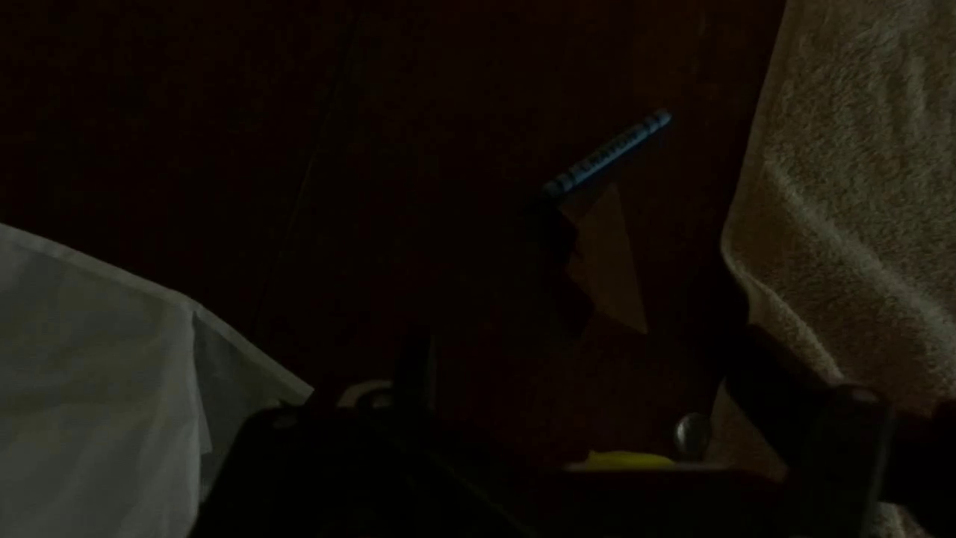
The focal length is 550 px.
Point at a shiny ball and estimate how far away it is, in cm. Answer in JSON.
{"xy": [692, 436], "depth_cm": 24.6}
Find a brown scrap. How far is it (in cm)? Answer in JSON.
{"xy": [609, 261], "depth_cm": 21.5}
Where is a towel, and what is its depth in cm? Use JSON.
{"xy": [858, 149], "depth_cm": 27.4}
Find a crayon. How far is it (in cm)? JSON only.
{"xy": [609, 154], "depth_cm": 24.3}
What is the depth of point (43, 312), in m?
0.18
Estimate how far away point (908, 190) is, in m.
0.28
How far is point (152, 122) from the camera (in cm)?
20.1
